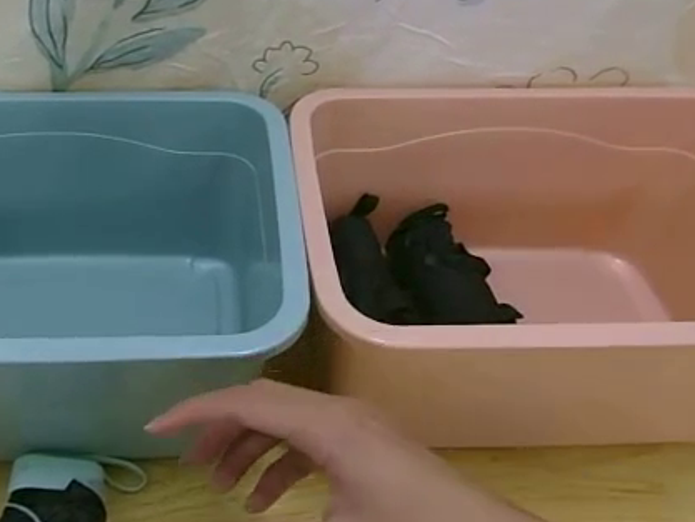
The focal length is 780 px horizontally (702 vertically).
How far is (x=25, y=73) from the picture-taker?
496 mm

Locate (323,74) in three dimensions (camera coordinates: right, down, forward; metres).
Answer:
(-0.016, -0.149, 0.556)

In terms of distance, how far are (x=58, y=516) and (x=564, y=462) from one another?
1.029ft

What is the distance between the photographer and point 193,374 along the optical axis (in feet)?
1.571

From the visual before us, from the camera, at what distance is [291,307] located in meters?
0.411

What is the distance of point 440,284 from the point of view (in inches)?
23.20

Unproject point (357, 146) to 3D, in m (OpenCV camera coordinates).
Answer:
(0.007, -0.094, 0.579)

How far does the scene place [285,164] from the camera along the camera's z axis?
478mm

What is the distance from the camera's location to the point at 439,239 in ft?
1.990

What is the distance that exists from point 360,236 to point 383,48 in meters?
0.154

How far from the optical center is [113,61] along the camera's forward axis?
502 millimetres

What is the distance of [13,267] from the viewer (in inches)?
23.50

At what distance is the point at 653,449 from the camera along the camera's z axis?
0.569 m

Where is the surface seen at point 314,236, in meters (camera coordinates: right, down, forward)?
(-0.019, -0.015, 0.441)
